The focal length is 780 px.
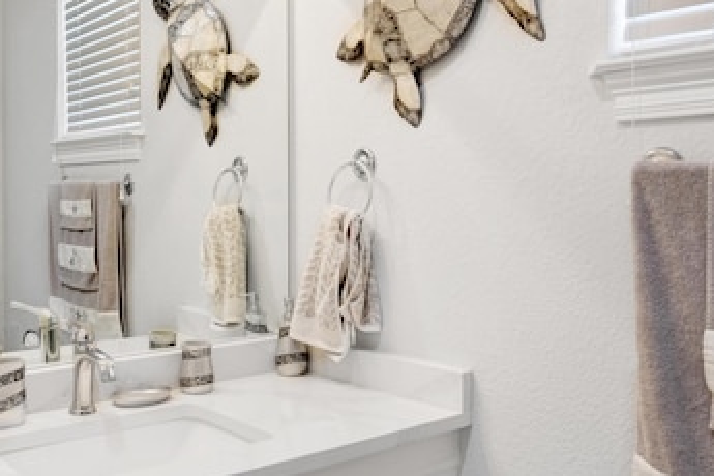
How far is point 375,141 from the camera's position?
179 cm

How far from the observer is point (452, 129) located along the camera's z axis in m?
1.63

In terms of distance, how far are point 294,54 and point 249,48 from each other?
0.39 feet

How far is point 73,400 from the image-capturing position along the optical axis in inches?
60.9

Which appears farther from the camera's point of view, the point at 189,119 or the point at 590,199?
the point at 189,119

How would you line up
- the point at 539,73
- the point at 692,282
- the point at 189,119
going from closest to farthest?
the point at 692,282, the point at 539,73, the point at 189,119

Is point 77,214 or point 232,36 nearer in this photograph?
point 77,214

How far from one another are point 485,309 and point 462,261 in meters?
0.11

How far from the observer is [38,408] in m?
1.54

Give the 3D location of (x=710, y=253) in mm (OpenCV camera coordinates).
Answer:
(510, 20, 1211)

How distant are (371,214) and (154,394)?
624 mm

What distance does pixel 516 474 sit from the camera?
157 cm

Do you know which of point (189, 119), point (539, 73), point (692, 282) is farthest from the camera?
point (189, 119)

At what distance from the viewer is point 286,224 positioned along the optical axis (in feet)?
6.55

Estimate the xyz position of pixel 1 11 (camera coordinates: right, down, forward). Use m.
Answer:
(-0.72, -0.46, 1.49)

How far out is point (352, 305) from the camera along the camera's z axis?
1.75 m

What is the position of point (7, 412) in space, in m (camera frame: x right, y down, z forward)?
(-0.66, 0.33, 1.43)

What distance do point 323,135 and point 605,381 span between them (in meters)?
0.86

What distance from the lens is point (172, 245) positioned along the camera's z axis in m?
1.82

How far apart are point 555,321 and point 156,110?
0.99 metres

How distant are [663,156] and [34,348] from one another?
4.09 feet

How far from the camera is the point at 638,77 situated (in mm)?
1343

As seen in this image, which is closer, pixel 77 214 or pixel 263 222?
pixel 77 214
